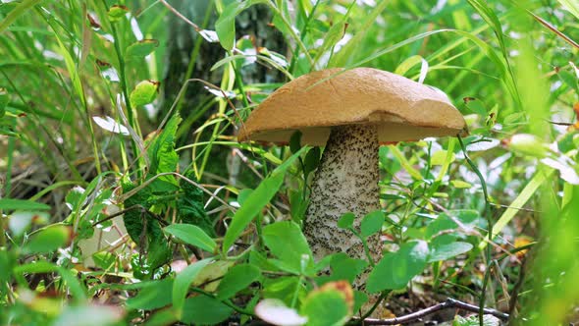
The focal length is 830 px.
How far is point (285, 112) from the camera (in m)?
0.440
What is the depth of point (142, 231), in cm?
43.5
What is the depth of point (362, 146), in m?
0.492
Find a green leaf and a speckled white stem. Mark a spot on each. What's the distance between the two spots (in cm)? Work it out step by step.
Green leaf: pixel (257, 201), depth ≈ 36.9 cm
Speckled white stem: pixel (346, 195), depth ≈ 48.6 cm
Offset in the image plane ≈ 4.8 cm
Depth offset = 48.6 − 36.9 = 11.7 cm
Total distance = √(offset in the image plane² + depth offset²) = √(4.8² + 11.7²) = 12.6 cm
